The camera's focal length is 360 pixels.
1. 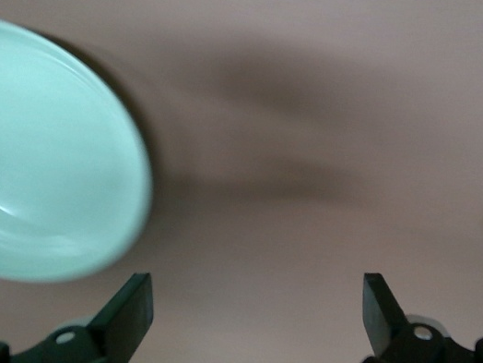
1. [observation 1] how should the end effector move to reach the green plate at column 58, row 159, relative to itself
0.158 meters left; 0.042 meters up; 0.107 meters forward
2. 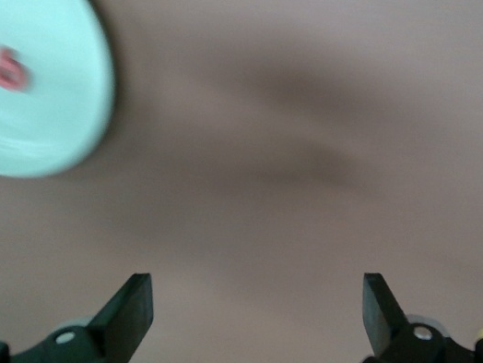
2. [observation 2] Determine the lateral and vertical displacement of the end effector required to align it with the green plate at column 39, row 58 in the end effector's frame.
0.182 meters left; 0.120 meters up
